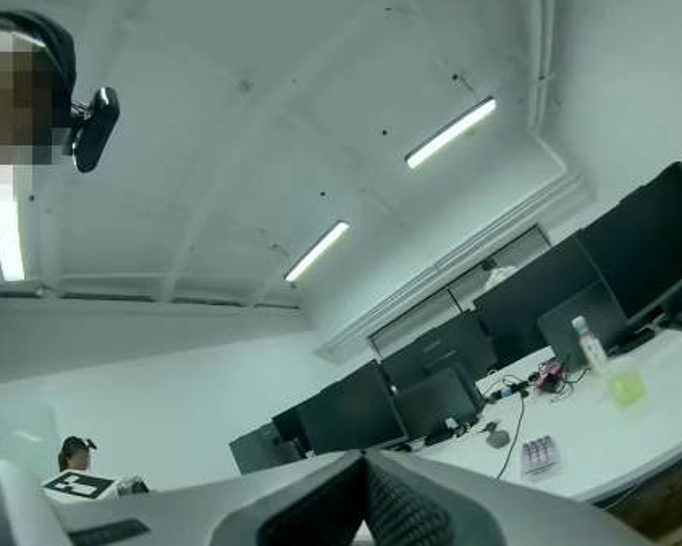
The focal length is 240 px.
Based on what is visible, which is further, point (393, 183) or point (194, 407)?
point (393, 183)

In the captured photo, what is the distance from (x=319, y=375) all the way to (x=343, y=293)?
1533mm

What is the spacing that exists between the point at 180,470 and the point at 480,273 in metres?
4.723

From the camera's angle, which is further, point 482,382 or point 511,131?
point 511,131

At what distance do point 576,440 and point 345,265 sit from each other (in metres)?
4.159

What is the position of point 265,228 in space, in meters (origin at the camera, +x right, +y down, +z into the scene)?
(-1.007, -0.610, 3.314)

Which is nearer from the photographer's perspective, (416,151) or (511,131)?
(416,151)

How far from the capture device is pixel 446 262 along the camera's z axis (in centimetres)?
337.3

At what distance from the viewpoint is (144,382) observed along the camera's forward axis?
2176 millimetres

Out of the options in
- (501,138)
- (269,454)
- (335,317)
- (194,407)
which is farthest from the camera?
(335,317)

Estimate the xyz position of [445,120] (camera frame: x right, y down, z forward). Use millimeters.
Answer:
(1274, -2032, 2858)

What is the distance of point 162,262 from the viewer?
9.350 feet

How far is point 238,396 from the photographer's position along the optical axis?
2.809m

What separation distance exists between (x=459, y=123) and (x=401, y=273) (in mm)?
2244

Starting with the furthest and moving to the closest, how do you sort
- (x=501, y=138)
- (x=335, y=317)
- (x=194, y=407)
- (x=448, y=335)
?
(x=335, y=317) > (x=501, y=138) > (x=194, y=407) > (x=448, y=335)

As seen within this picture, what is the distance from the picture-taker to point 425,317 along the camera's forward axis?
3949 mm

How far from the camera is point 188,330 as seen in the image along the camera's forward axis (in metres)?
3.058

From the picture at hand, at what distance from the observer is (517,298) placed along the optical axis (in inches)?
37.05

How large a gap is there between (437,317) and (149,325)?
4.236m

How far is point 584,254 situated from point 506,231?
111.40 inches

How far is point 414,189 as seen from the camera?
375.1 centimetres

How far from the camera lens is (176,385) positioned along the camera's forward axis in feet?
7.895

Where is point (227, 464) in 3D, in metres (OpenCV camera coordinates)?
(-1.316, 1.997, 2.053)
